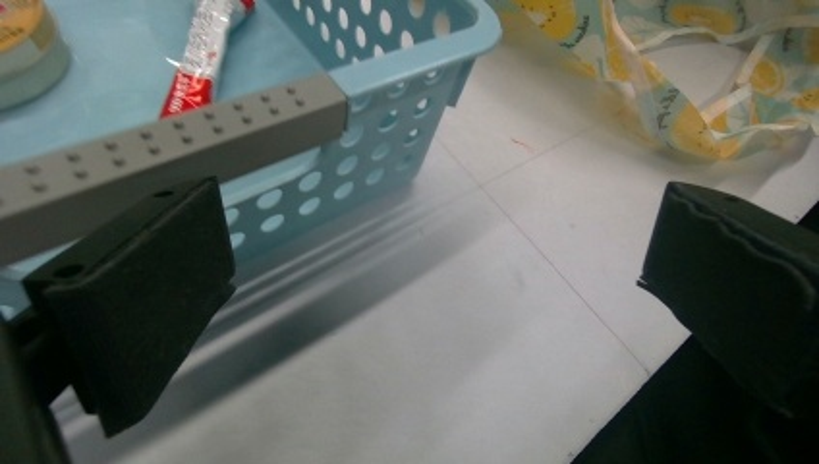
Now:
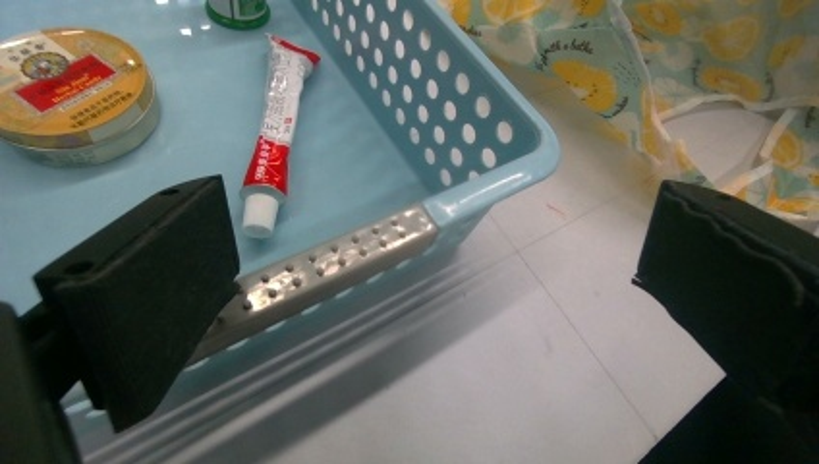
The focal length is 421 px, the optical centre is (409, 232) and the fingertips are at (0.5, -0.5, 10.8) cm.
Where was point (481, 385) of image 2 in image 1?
[444, 326]
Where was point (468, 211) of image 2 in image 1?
[389, 83]
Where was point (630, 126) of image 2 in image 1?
[596, 53]
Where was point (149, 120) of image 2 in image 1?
[53, 64]
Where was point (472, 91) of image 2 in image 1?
out of view
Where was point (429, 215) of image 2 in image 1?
[336, 84]
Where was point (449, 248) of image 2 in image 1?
[397, 179]
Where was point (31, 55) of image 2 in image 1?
out of view
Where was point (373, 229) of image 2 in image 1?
[262, 96]
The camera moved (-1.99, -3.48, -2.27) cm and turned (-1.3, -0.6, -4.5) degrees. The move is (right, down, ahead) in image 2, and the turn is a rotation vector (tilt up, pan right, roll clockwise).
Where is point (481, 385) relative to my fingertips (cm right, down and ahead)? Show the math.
Same point in image 1: (444, 326)
Lens distortion: small
With the camera's turn undone = (444, 326) rotated by (1.3, 0.6, 4.5) degrees = (441, 319)
Parallax in y = 319 - 385 = -66 px
Pixels from centre = 319 - 232 = 87 px
Depth = (focal length * move down - pixels from centre * move ahead) / parallax = (421 * (-3.48) - 87 * (-2.27)) / (-66) = (-1465.08 - (-197.49)) / (-66) = -1267.59 / (-66) = 19.2 cm
Right of the camera = (x - centre x) * depth / focal length = (481 - 409) * 19.2 / 421 = 3.3 cm
Down from the camera = (y - centre y) * depth / focal length = (385 - 232) * 19.2 / 421 = 7.0 cm
From the fingertips = (right, down, depth) - fingertips = (3.3, 7.0, 19.2) - (0.5, -0.5, 10.8) = (2.8, 7.5, 8.4) cm
Between the fingers? no
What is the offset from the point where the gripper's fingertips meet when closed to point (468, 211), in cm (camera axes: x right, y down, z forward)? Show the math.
Same point in image 1: (389, 83)
Lens distortion: small
With the camera's turn undone = (389, 83) rotated by (1.3, 0.6, 4.5) degrees = (405, 71)
Parallax in y = 71 - 211 = -140 px
Pixels from centre = 71 - 232 = -161 px
Depth = (focal length * move down - pixels from centre * move ahead) / parallax = (421 * (-3.48) - (-161) * (-2.27)) / (-140) = (-1465.08 - 365.47) / (-140) = -1830.55 / (-140) = 13.1 cm
Right of the camera = (x - centre x) * depth / focal length = (468 - 409) * 13.1 / 421 = 1.8 cm
Down from the camera = (y - centre y) * depth / focal length = (211 - 232) * 13.1 / 421 = -0.7 cm
From the fingertips = (right, down, depth) - fingertips = (1.8, -0.7, 13.1) - (0.5, -0.5, 10.8) = (1.3, -0.2, 2.3) cm
Between the fingers? no
